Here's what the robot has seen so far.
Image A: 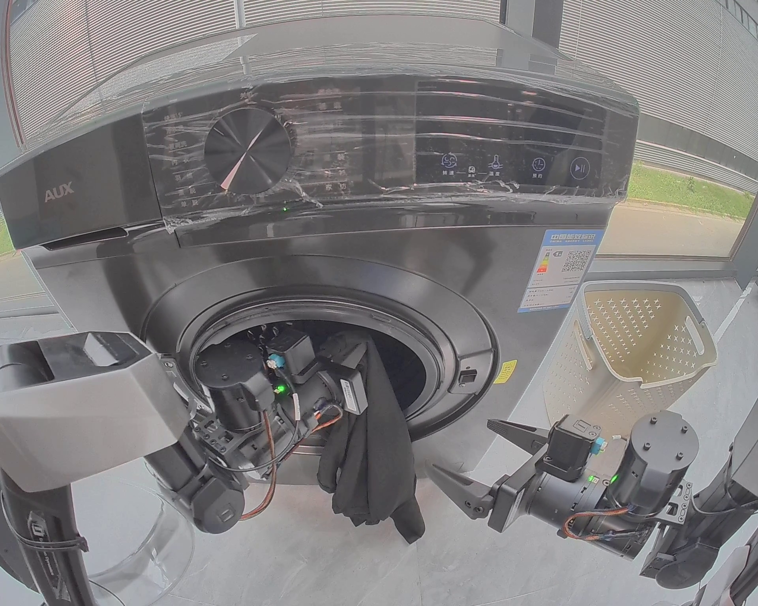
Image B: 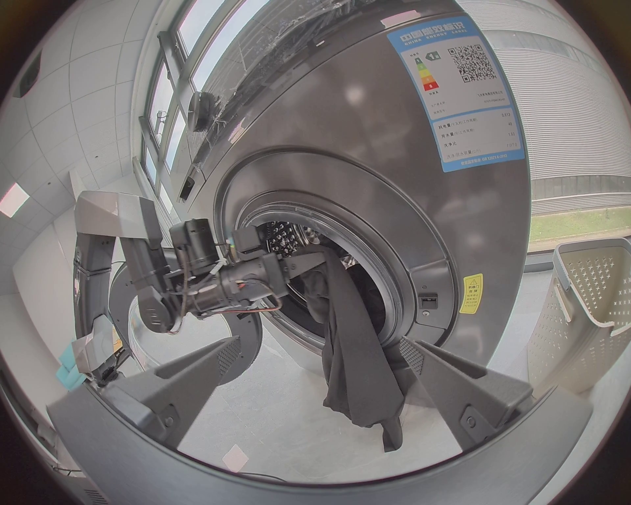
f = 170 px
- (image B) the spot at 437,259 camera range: 13.8 cm.
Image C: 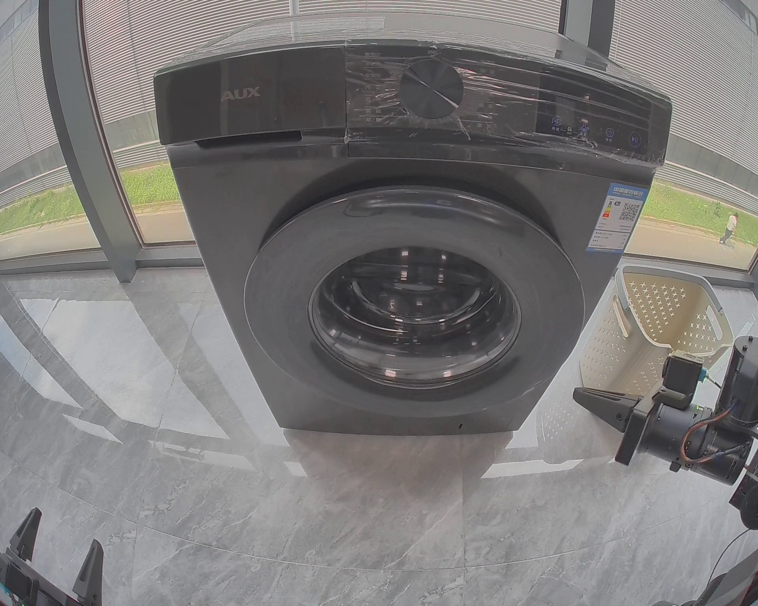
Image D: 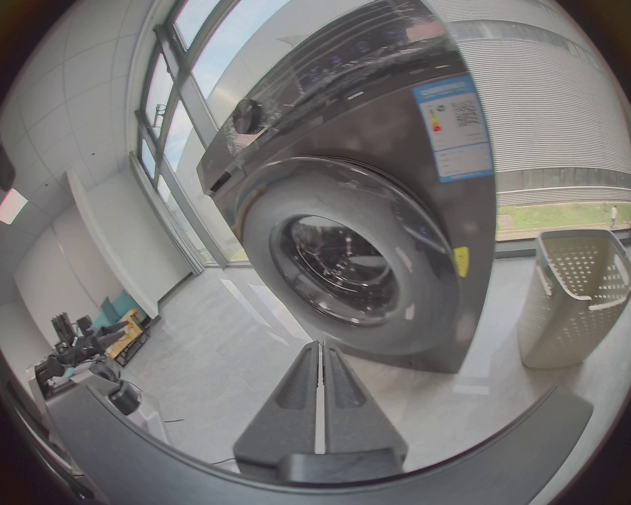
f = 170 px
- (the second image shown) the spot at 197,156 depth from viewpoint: 21.6 cm.
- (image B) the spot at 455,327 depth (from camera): 15.8 cm.
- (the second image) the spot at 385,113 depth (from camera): 9.6 cm.
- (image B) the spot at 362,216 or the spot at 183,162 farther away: The spot at 183,162.
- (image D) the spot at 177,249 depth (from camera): 280.9 cm.
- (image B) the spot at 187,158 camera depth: 23.9 cm.
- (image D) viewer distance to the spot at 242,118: 22.5 cm.
